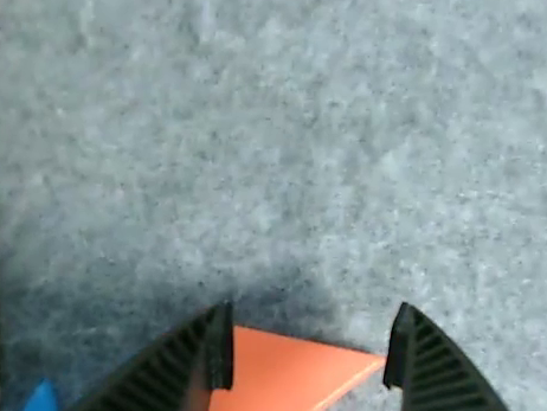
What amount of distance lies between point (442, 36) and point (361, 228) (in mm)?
70

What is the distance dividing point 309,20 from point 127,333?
0.351ft

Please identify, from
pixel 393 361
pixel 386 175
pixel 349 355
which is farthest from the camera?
pixel 386 175

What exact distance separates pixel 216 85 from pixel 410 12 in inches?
2.69

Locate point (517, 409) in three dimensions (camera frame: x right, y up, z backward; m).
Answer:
(0.068, -0.057, -0.149)

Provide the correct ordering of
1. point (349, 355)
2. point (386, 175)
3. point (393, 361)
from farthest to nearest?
point (386, 175) > point (349, 355) > point (393, 361)

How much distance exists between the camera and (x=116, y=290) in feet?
0.46

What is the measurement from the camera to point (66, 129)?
14.7 centimetres

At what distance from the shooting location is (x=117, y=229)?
0.14 m

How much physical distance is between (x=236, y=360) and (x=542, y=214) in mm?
103

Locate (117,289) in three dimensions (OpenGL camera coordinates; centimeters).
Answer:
(-4.1, -2.2, -13.9)

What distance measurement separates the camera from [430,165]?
16.2cm

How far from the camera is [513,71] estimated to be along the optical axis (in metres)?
0.17

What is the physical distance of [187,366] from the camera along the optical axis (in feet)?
0.34

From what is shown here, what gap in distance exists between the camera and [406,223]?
0.16m

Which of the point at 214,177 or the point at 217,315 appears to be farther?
the point at 214,177

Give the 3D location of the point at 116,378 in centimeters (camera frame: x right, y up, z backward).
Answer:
(-2.8, -3.1, -9.5)

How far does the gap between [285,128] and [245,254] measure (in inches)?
1.55

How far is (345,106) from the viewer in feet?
0.53

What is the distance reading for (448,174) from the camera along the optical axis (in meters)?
0.16

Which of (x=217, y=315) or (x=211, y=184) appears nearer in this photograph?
(x=217, y=315)

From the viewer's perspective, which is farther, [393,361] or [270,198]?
[270,198]

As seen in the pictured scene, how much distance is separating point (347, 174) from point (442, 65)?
0.05 m
